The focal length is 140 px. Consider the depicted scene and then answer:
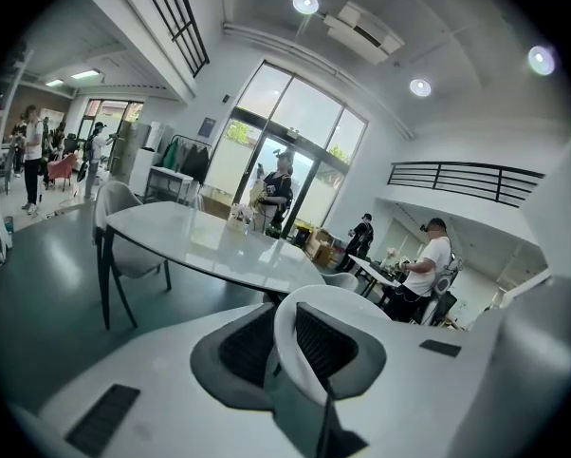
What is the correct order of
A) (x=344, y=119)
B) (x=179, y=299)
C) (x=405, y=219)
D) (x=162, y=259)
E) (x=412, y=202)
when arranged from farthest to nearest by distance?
1. (x=405, y=219)
2. (x=344, y=119)
3. (x=412, y=202)
4. (x=179, y=299)
5. (x=162, y=259)

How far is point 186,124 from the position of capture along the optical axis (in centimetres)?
238.3

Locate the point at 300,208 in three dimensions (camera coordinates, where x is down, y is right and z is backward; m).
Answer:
(-0.558, 0.401, -3.867)

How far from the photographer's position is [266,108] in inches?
115.79

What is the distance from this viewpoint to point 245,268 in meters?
0.57

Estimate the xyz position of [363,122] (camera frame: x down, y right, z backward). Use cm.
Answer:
(-330.2, 241.5, -353.4)

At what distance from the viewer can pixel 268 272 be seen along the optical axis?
0.63 metres

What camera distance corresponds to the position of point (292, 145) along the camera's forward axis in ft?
11.05

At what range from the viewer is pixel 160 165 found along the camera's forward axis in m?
2.30

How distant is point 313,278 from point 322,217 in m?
3.56

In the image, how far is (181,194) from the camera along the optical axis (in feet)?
7.05

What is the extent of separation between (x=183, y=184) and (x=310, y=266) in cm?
237.3

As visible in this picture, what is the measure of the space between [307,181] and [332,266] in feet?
7.57

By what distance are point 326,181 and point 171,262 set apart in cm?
394.4

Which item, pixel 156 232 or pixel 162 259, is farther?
pixel 162 259

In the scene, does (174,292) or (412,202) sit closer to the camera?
(174,292)

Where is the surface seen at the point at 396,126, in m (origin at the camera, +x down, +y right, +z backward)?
(-3.236, 3.516, -3.309)

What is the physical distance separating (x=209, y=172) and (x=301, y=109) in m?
2.86

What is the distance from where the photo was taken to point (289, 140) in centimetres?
330.0

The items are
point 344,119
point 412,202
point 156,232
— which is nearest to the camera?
point 156,232

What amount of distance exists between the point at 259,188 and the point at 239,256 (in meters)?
0.97

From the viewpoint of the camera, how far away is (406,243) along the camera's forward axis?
4983mm

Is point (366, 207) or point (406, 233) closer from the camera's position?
point (366, 207)
